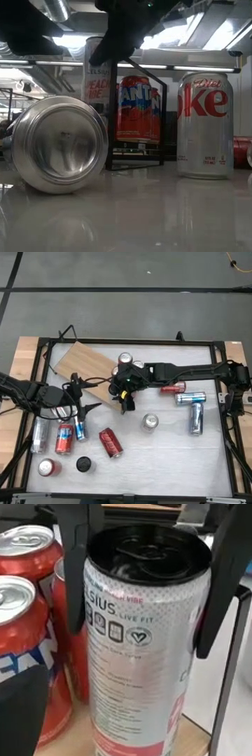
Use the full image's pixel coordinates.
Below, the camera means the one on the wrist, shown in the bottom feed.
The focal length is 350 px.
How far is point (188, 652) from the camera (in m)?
0.163
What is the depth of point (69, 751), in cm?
25.9
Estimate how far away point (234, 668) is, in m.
0.221
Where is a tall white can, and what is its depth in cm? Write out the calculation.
Location: (141, 663)
Edges: (88, 653), (193, 653)
Size in pixels = 193 - 88 = 105 px
Actual size ≈ 5.0 cm
Depth = focal length · actual size / size in pixels = 350 · 5.0 / 105 = 16.7 cm
